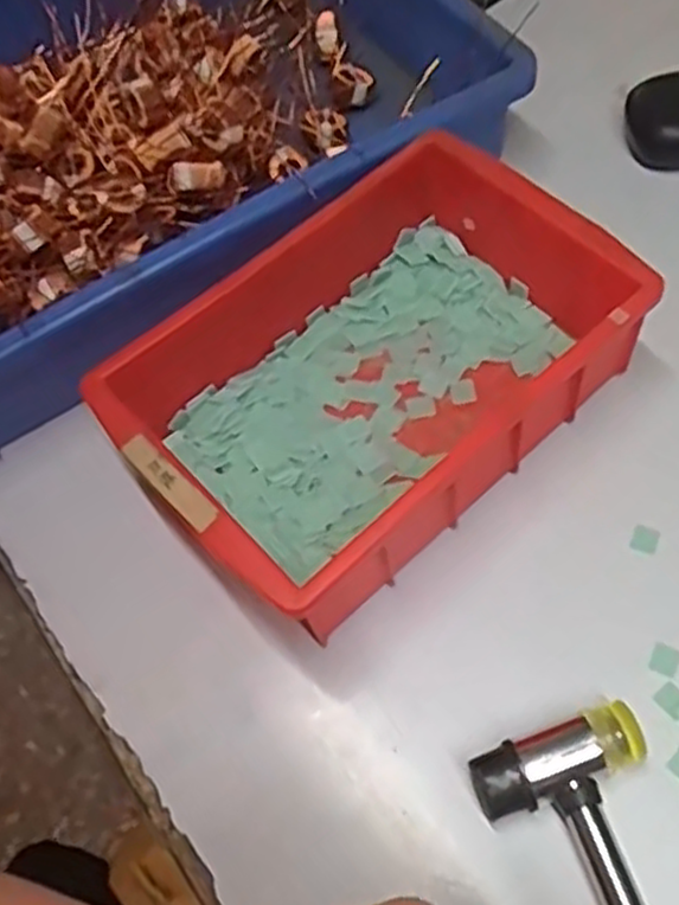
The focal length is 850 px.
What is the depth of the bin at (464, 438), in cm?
35.5
